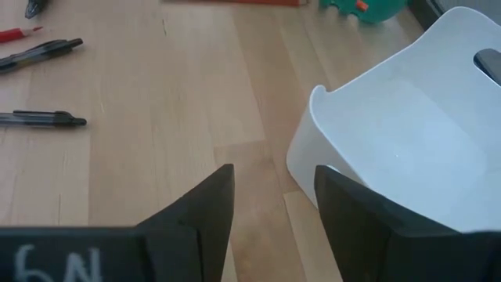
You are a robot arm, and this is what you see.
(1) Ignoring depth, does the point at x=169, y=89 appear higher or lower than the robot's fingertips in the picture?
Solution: Higher
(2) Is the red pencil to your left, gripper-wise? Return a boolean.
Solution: True
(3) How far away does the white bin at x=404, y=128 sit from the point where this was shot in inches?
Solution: Approximately 9.7 inches
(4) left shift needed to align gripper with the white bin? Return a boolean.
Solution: False
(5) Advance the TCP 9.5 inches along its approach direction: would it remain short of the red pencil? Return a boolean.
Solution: False
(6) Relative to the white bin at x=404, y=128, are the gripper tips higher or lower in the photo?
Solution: Lower
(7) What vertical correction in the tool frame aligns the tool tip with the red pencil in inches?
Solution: Up by 2.6 inches
